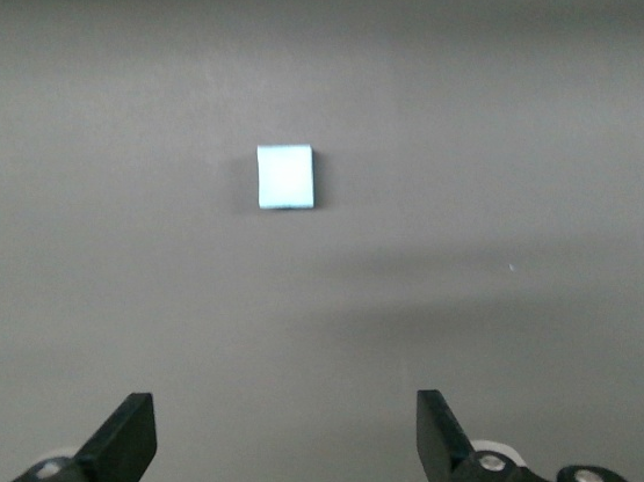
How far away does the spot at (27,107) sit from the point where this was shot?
51.8 cm
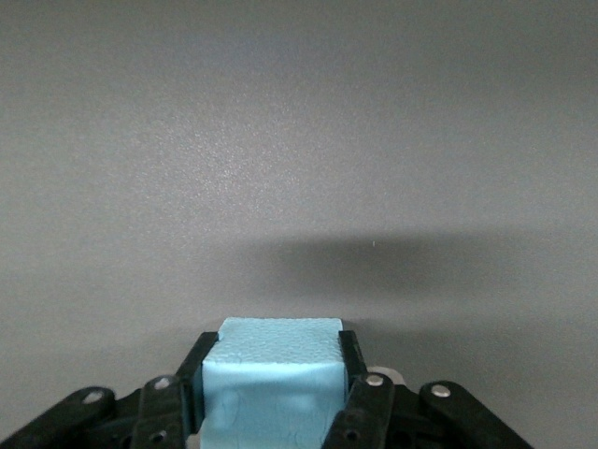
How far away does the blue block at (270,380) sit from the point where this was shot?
13.1 cm
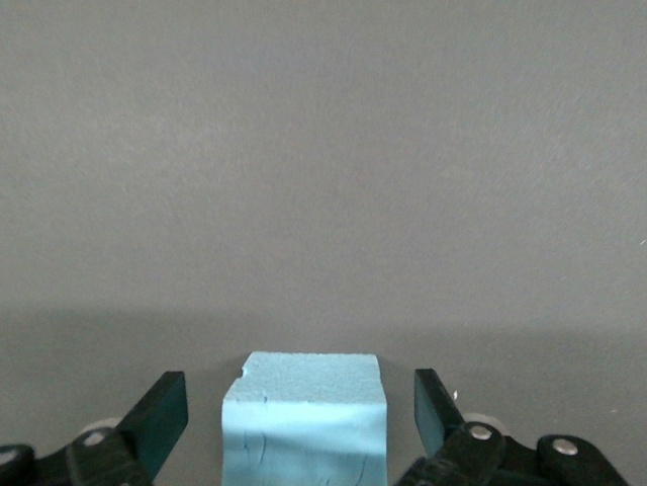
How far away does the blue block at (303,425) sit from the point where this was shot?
14.1 cm
